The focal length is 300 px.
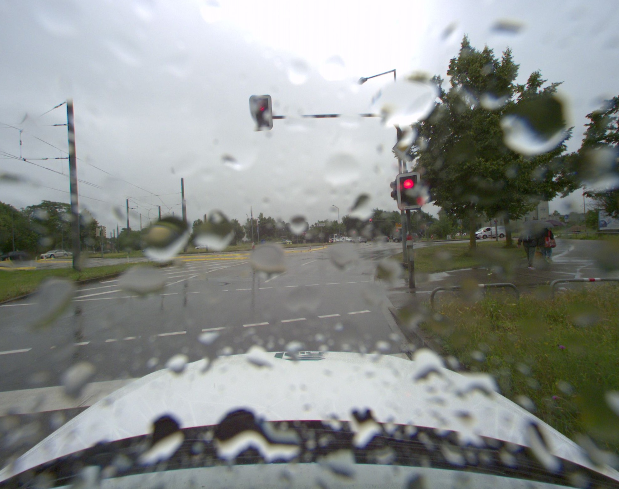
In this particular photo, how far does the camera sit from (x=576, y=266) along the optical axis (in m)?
10.9

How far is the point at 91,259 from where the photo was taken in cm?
2893

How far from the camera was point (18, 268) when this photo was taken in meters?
20.9

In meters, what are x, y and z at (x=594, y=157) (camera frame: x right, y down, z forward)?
(33.82, -10.33, 37.53)

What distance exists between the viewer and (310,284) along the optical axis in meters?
9.75

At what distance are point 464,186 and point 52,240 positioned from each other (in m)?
92.2

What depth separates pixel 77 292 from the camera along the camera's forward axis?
889 centimetres

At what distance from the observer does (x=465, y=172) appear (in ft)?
48.1

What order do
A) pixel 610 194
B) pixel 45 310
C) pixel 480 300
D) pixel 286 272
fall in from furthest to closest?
pixel 610 194, pixel 286 272, pixel 45 310, pixel 480 300

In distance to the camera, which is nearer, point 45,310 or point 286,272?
point 45,310

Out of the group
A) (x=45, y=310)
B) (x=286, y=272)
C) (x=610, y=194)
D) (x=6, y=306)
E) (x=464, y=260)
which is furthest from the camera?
(x=610, y=194)

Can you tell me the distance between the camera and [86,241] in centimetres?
7127

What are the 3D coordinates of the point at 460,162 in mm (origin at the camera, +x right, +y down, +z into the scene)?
(7158, -3871, 14720)

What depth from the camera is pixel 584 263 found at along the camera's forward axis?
11828 mm

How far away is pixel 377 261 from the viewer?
1749cm

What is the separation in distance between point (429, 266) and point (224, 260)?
540 inches

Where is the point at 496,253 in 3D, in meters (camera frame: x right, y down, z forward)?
(11.54, 0.52, 19.36)

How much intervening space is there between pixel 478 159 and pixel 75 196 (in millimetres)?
18974

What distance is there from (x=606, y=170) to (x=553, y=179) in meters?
21.3

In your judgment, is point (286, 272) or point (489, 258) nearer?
point (286, 272)

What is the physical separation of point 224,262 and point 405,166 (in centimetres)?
1328

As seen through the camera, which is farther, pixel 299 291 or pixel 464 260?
pixel 464 260

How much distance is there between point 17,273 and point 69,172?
840cm
